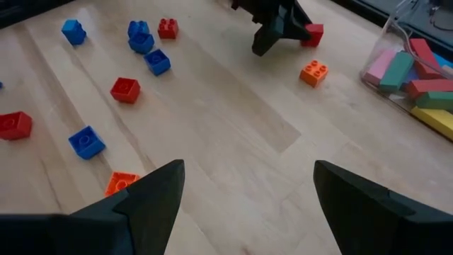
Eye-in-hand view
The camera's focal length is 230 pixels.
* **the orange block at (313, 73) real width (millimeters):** 36
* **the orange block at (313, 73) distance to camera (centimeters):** 36.5
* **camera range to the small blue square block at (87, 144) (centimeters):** 30.8
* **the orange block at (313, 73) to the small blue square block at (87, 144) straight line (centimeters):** 34.9
